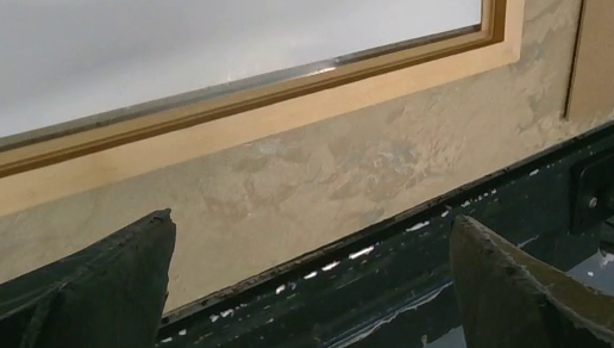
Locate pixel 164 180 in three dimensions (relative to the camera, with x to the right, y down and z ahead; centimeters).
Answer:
(-6.5, 0.3, 24.2)

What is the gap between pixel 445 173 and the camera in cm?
33.2

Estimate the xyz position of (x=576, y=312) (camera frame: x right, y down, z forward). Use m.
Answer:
(0.042, 0.021, 0.077)

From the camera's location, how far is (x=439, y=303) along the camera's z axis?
1.258ft

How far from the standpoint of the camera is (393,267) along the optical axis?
34.6 cm

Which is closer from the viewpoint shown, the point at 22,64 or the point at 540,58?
the point at 22,64

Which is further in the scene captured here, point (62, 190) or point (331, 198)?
point (331, 198)

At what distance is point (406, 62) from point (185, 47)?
12.2 centimetres

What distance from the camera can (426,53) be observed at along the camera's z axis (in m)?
0.284

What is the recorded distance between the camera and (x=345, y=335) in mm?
348

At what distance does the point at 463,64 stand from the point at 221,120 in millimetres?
149

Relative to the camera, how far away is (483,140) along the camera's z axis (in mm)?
336

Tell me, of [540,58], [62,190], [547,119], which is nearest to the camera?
[62,190]

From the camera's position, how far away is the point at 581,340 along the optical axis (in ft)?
0.228

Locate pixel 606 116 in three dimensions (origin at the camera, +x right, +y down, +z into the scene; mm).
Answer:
(244, -47, 397)

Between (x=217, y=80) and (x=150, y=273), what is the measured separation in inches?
4.84

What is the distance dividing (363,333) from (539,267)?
0.268 m

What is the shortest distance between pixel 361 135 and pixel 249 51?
3.30 inches

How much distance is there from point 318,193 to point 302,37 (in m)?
0.089

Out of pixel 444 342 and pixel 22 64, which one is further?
pixel 444 342

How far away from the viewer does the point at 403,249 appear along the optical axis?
0.345 m

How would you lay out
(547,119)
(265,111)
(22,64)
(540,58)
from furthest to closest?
(547,119) → (540,58) → (265,111) → (22,64)

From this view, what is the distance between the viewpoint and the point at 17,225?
8.64 inches
